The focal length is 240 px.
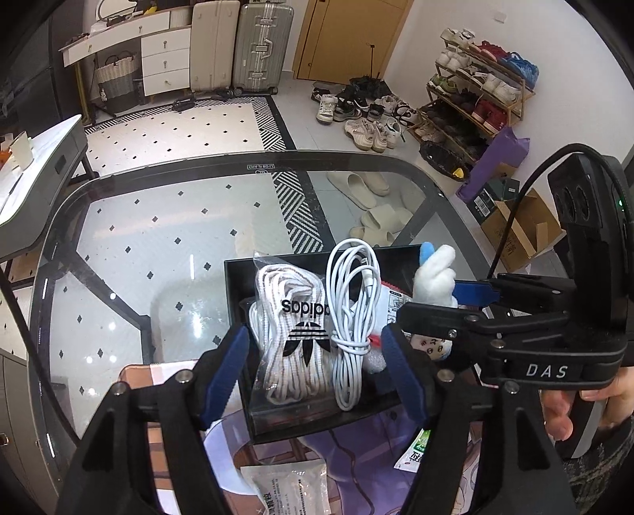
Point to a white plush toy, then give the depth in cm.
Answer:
[434,273], 15.0 cm

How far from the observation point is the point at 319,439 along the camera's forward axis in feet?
0.547

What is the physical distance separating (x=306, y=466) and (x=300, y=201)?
2.833ft

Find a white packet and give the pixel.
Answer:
(289,487)

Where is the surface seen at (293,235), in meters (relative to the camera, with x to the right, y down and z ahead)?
(-0.077, -0.096, 0.822)

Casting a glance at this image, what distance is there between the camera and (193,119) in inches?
43.41

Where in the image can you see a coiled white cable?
(352, 300)

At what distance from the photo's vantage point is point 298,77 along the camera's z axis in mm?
1760

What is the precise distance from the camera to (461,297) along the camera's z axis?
161mm

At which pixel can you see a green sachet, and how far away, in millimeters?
(419, 452), 162 millimeters

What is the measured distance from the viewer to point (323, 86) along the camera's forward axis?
68.49 inches

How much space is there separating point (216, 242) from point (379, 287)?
2.247 feet

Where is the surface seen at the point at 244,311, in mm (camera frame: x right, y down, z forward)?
(-58, 39, 192)

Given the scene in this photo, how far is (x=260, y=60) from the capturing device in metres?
1.158

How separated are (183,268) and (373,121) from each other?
1468 mm

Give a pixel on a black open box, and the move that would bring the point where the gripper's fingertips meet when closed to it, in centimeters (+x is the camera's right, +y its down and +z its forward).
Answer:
(237, 277), offset (-5.3, -2.5, 2.9)

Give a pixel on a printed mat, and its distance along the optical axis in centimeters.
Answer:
[317, 447], 16.2 centimeters

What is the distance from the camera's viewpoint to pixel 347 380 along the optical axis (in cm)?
15.4

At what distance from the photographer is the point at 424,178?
0.433m

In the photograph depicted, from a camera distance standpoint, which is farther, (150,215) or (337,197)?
(337,197)

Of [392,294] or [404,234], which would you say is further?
[404,234]

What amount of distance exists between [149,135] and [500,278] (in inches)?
59.73

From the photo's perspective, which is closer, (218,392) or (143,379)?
(218,392)
